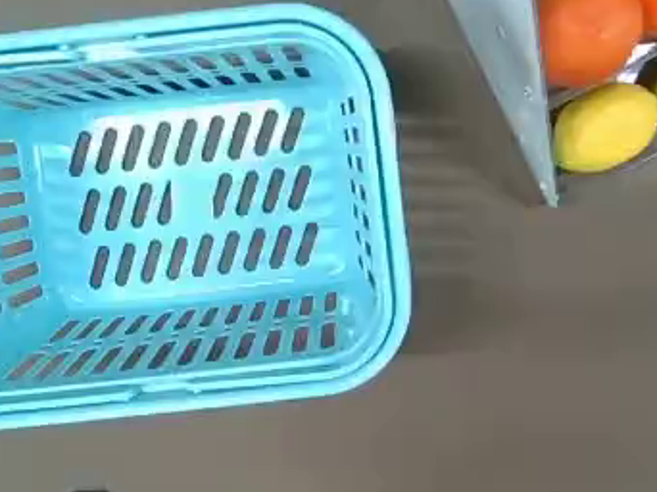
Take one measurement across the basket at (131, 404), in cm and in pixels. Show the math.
True span ≈ 23.1 cm
Opposite edges: (105, 24), (147, 414)
Apparent span = √((147 - 105)² + (414 - 24)²) = 392 px
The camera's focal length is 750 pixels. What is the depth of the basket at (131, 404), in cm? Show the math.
Depth = focal length · true span / apparent span = 750 · 23.1 / 392 = 44.2 cm
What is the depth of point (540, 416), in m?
0.653
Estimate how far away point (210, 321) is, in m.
0.573
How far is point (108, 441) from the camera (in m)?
0.648
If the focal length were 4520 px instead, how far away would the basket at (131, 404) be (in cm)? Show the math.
Depth = focal length · true span / apparent span = 4520 · 23.1 / 392 = 266.4 cm
